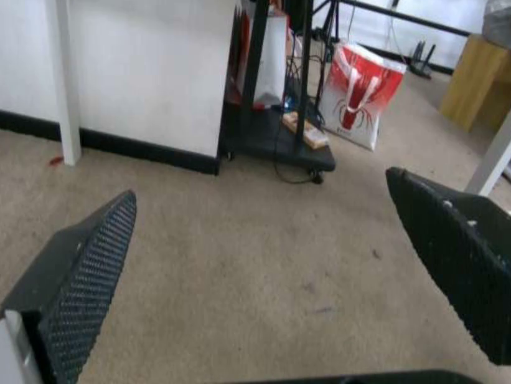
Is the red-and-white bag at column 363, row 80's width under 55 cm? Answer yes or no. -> yes
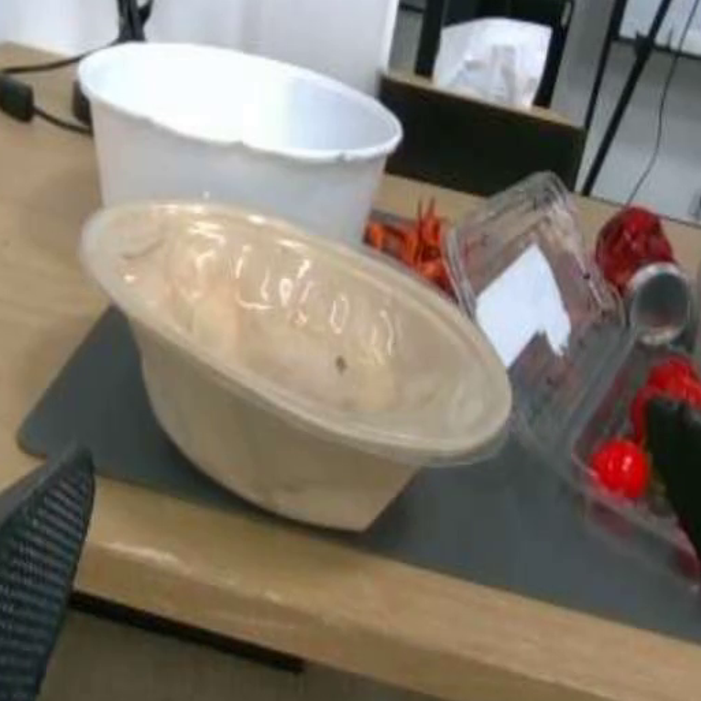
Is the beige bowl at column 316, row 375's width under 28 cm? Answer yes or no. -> yes
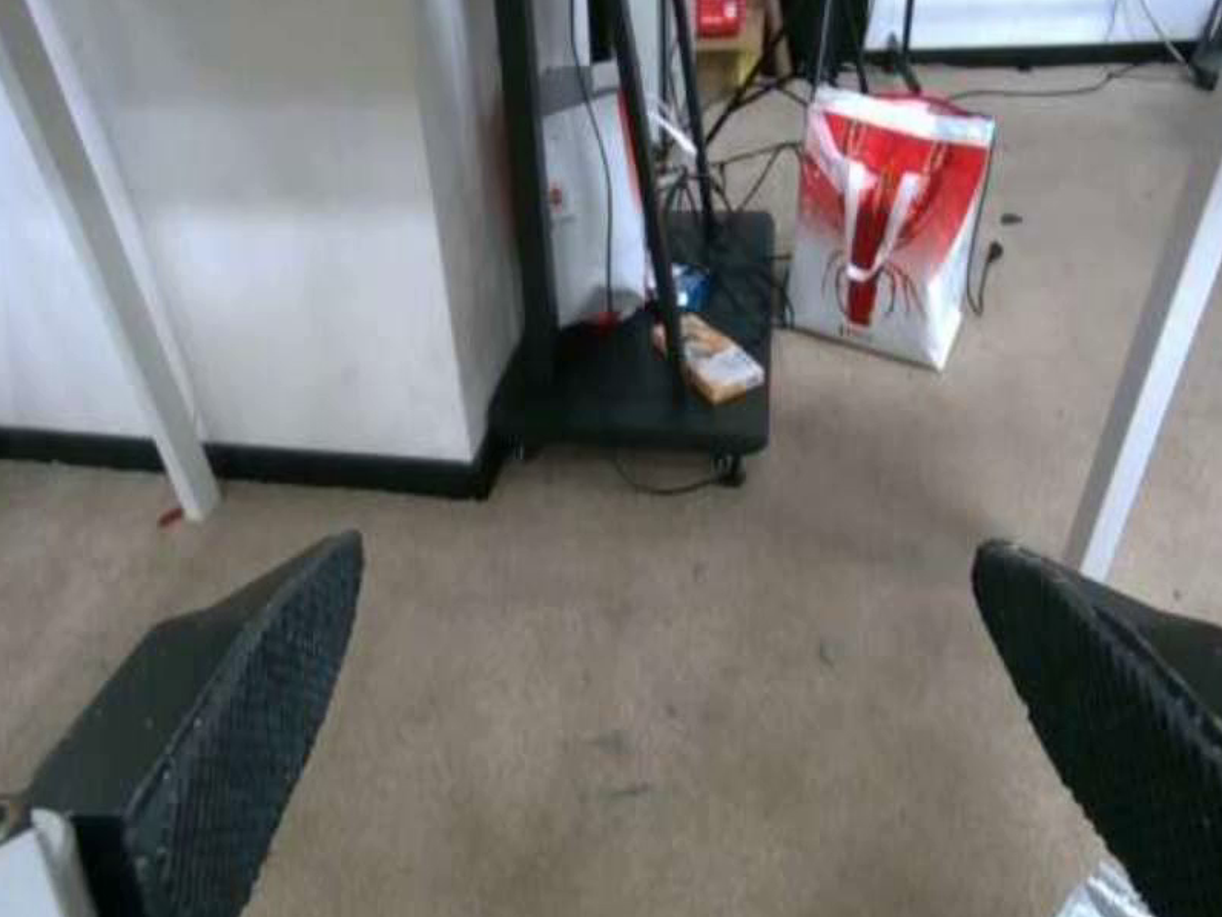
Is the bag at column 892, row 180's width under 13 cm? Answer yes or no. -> no
